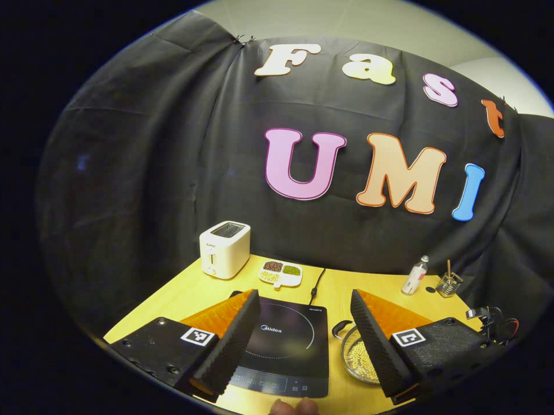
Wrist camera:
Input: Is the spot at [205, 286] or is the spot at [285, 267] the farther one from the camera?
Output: the spot at [285, 267]
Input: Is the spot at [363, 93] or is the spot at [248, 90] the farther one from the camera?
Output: the spot at [248, 90]
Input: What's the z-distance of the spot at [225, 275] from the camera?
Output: approx. 21.5 inches
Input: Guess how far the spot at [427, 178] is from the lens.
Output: approx. 19.8 inches
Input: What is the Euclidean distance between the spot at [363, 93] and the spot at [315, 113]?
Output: approx. 8.5 inches
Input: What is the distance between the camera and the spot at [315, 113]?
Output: approx. 23.0 inches
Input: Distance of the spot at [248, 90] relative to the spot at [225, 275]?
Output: approx. 32.7 inches
